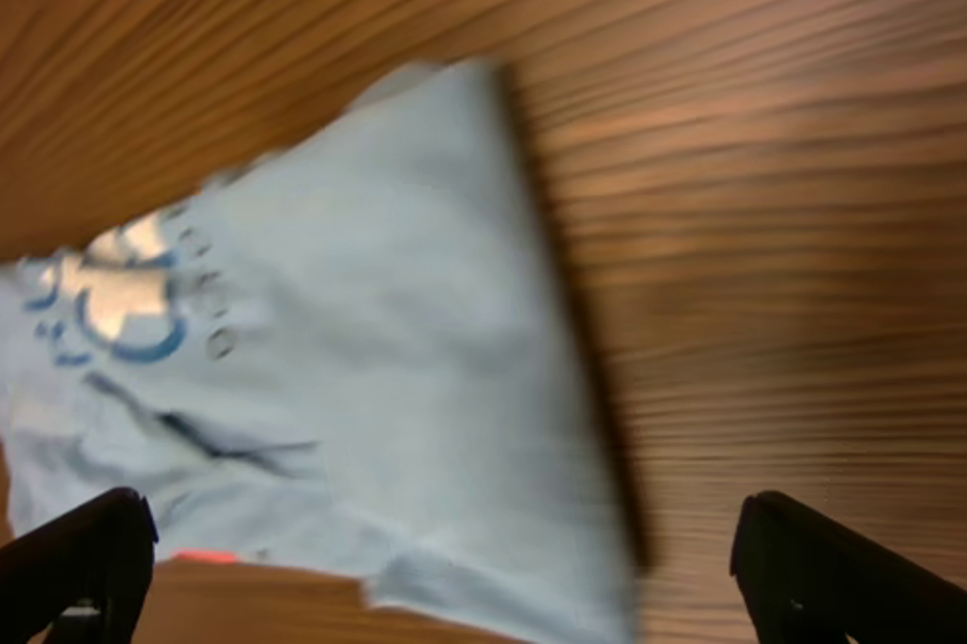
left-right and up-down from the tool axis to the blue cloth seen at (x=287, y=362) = 6.9 cm left, 7.1 cm down
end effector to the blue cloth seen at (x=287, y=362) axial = 16.5 cm
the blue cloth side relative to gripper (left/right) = left
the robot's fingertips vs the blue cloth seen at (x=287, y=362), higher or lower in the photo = lower
